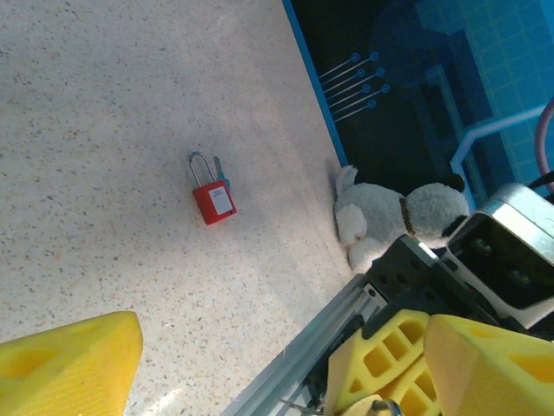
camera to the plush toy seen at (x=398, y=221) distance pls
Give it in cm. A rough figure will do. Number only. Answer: 61
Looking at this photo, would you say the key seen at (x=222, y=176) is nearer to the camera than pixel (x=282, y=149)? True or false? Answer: true
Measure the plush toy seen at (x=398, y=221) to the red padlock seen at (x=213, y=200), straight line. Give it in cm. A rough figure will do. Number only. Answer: 36
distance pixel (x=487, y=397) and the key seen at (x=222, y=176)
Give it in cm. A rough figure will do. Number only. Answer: 40
